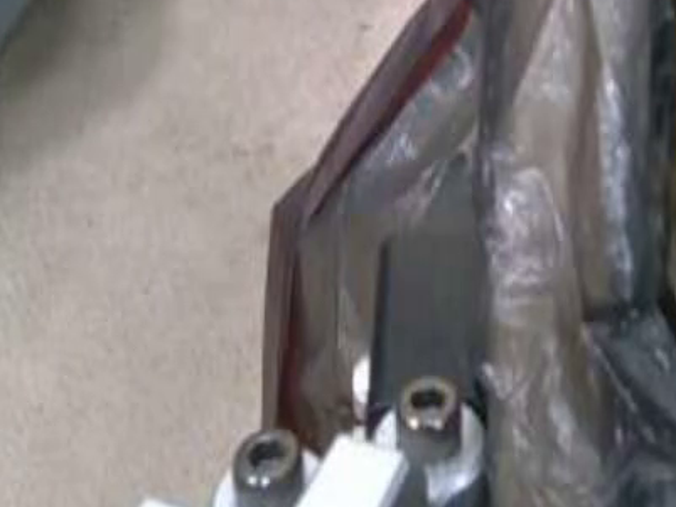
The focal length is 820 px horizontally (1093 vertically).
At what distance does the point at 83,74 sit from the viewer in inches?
25.03

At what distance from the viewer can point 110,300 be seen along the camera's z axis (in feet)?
1.783

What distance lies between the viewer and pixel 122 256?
561 mm

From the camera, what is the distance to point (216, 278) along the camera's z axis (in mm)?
555

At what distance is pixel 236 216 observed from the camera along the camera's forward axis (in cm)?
58.1

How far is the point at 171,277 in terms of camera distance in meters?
0.554

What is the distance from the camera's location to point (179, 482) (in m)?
0.487

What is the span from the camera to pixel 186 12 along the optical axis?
2.229 ft

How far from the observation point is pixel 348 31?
0.682m
